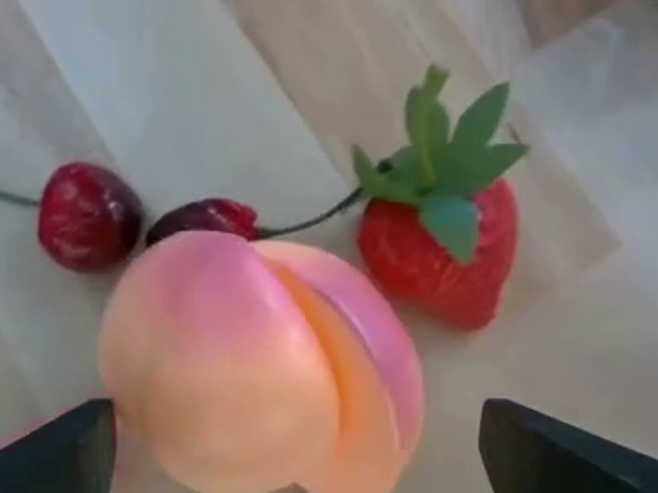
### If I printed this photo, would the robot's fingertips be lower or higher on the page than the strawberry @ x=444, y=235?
lower

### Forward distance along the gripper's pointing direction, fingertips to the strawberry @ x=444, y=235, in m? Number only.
0.014

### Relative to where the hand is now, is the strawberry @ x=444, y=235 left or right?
right

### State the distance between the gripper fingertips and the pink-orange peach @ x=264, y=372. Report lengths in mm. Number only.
18

